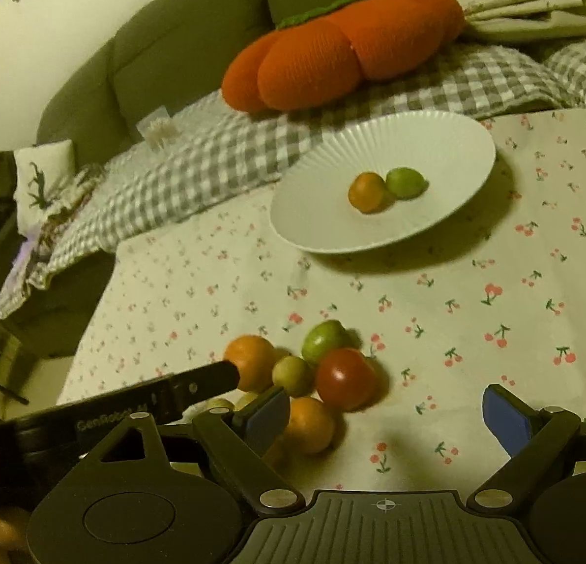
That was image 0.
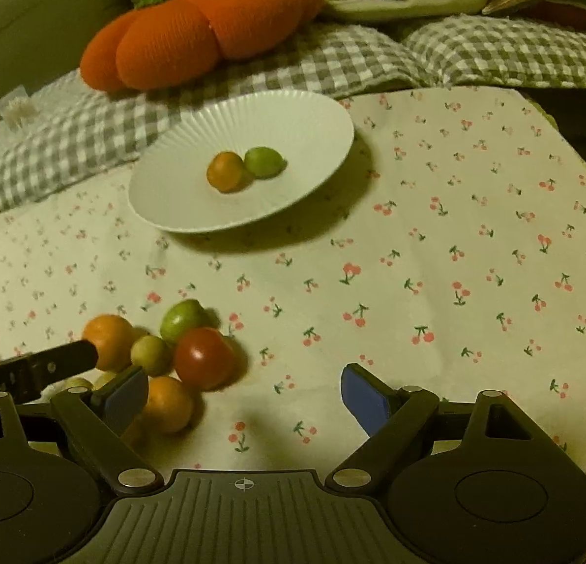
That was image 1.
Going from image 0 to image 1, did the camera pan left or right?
Right

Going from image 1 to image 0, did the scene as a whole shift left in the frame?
No

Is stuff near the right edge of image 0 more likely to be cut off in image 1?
No

